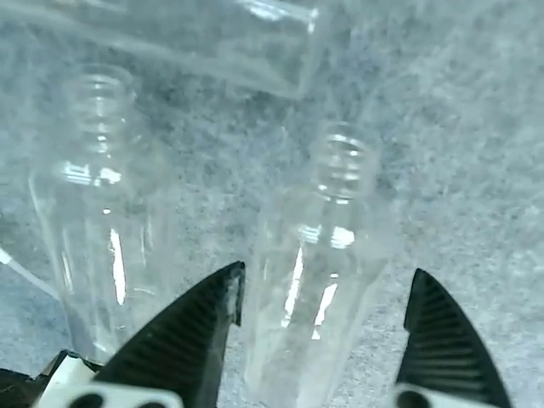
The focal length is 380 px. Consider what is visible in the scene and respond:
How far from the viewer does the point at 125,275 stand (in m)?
0.187

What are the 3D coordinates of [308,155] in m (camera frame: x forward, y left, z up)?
(0.132, -0.009, 0.017)

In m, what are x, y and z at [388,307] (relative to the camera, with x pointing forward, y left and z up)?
(0.167, -0.046, -0.045)

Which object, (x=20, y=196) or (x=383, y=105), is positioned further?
(x=20, y=196)

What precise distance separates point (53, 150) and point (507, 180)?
6.50 inches

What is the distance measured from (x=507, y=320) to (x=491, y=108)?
94 mm

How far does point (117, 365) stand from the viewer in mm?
81

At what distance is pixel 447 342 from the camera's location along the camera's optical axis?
91 mm

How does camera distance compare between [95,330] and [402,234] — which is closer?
[402,234]

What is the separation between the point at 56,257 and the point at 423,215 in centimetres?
17.1

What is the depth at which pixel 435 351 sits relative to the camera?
8.9 centimetres

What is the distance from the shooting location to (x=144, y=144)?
0.465ft

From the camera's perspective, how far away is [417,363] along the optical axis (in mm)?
87

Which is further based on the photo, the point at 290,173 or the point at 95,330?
the point at 95,330

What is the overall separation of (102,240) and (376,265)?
0.122 meters

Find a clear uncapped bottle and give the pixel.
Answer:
(328,246)

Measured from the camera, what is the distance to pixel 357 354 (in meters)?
0.189

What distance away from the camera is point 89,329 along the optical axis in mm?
219
